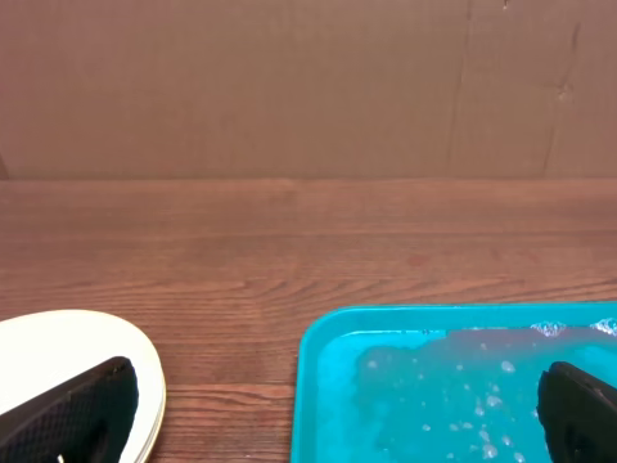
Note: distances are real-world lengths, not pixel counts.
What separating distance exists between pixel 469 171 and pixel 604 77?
213 mm

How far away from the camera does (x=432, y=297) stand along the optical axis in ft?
1.230

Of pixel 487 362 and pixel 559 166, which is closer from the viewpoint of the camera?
pixel 487 362

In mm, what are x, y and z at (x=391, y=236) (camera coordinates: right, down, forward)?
(95, 5, 471)

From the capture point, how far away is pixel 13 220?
53.9 cm

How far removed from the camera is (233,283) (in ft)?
1.333

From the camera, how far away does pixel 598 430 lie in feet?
0.234

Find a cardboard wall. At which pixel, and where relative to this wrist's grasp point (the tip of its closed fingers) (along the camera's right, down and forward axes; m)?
(311, 77), offset (-0.001, -0.241, 0.470)

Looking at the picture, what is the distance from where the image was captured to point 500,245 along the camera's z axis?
445mm

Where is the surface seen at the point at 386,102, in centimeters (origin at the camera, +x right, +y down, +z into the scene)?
(10.8, -17.9, 57.2)

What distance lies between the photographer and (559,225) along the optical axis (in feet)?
1.562

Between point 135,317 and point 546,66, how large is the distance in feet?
1.891

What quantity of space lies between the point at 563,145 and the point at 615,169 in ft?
0.308

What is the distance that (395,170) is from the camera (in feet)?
2.024

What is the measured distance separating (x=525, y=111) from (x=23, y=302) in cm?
63.0

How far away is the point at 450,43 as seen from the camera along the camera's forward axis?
20.88 inches

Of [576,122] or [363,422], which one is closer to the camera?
[363,422]

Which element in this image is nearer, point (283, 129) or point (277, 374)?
point (277, 374)
